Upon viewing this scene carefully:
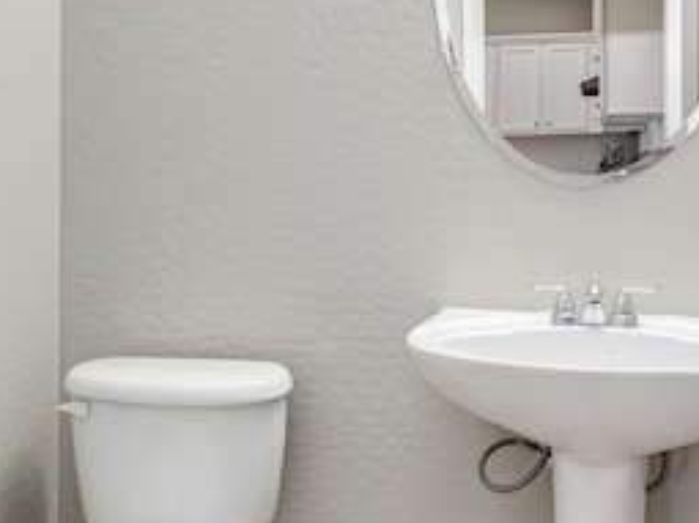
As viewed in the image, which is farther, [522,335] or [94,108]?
[94,108]

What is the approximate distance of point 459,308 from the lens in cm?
163

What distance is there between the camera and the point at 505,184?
160cm

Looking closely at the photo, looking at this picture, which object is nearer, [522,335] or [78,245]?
[522,335]

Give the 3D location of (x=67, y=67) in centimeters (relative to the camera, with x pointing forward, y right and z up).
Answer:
(183, -65, 45)

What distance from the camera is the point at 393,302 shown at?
168 cm

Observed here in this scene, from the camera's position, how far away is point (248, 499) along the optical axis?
5.27ft

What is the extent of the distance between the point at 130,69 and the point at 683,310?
4.11 feet

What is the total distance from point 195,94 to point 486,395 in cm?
91

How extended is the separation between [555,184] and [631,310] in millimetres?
275

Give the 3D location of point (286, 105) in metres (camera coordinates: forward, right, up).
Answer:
(1.70, -0.13, 0.33)

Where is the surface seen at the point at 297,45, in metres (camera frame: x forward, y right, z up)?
(1.68, -0.11, 0.46)

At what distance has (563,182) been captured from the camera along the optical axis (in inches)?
61.9

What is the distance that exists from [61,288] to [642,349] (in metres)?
1.25

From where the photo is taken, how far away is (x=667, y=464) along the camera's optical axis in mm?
1566

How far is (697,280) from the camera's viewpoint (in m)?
1.52

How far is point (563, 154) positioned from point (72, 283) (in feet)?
3.68

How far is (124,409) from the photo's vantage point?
1597 mm

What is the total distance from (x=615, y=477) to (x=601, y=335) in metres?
0.23

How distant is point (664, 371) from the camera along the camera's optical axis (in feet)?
3.89
